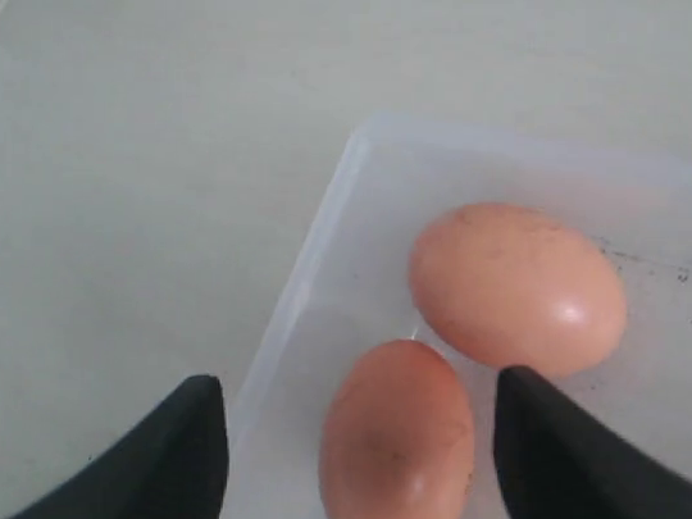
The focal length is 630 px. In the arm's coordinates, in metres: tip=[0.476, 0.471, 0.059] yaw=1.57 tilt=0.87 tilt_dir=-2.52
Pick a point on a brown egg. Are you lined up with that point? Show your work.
Brown egg: pixel (396, 464)
Where the gripper would land if it went straight down: (444, 425)
Error right in the picture ≈ -0.013 m
Error up in the picture ≈ -0.009 m
Picture right, in the arm's axes = (cos(yaw), sin(yaw)) = (cos(1.57), sin(1.57)) = (0.001, 1.000)
Picture up, in the arm's axes = (-sin(yaw), cos(yaw)) = (-1.000, 0.001)
Move = error right × picture right + error up × picture up = -0.013 × (0.001, 1.000) + (-0.009) × (-1.000, 0.001) = (0.009, -0.013) m
Goal = tip + move = (0.476, 0.471) + (0.009, -0.013) = (0.485, 0.458) m
Length of the move = √(0.009² + (-0.013)²) = 0.016 m
Lined up (within 0.02 m)? 0.016 < 0.02, so yes
